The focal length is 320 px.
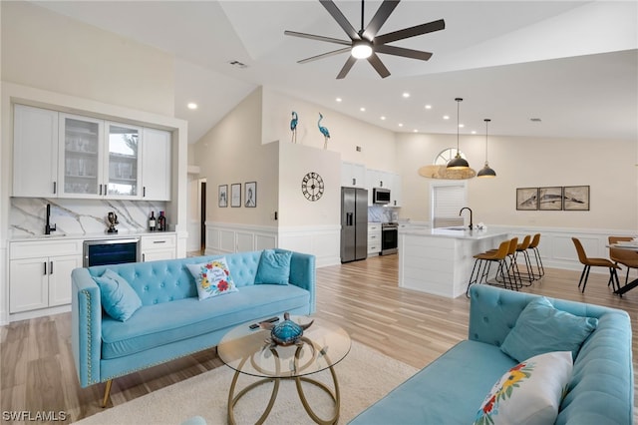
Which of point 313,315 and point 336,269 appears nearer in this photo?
point 313,315

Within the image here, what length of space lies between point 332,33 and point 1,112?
4022mm

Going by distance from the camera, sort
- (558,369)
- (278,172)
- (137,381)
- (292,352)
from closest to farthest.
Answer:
1. (558,369)
2. (292,352)
3. (137,381)
4. (278,172)

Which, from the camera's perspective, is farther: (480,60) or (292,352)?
(480,60)

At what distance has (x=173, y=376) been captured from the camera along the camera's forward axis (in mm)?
2473

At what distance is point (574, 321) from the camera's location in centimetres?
165

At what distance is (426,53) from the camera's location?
3.11 metres

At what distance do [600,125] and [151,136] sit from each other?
7.51 metres

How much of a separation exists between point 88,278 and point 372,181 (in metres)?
7.28

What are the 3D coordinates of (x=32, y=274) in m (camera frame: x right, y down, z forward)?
(-3.31, 0.72, 3.65)

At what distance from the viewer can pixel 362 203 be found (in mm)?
8133

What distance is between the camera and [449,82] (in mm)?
4648

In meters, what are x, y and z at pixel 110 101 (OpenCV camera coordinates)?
(-2.91, -1.55, 4.40)

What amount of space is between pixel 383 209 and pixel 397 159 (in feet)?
5.35

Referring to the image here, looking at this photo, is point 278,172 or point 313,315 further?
point 278,172

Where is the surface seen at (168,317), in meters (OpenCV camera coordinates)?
(-1.15, 0.80, 2.42)

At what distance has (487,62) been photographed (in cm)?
394

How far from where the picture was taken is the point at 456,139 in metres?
8.59

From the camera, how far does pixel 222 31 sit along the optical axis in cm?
447

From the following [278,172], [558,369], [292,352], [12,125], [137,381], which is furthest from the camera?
[278,172]

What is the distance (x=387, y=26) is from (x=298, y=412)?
428 centimetres

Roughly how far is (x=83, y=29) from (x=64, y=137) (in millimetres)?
1514

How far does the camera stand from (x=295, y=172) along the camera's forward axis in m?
6.49
